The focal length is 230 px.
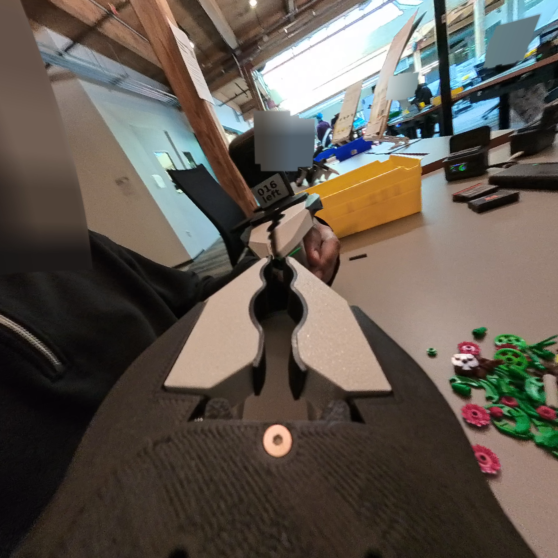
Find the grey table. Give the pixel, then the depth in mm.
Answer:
[438, 277], 298 mm

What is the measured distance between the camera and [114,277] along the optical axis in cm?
30.6

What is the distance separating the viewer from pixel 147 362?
71 millimetres

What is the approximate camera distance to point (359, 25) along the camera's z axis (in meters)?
4.77

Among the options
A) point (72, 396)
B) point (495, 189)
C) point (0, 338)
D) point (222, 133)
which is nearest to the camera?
point (0, 338)

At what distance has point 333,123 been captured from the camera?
9.014 feet

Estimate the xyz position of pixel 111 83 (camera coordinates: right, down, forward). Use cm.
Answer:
(-259.0, -302.1, 361.9)

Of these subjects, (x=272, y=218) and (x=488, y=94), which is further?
(x=488, y=94)

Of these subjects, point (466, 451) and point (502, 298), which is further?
point (502, 298)

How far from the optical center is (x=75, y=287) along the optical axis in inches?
10.19

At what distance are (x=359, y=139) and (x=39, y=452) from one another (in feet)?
7.15

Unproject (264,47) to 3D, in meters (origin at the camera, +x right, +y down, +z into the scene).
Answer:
(-0.305, -4.919, 4.969)

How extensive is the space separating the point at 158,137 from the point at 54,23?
1815 millimetres

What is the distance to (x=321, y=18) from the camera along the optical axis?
4724 mm

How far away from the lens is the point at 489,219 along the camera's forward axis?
360 mm

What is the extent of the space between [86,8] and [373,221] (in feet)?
14.71

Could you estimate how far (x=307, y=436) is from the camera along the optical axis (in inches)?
1.99

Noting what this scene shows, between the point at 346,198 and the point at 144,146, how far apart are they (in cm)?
487.4
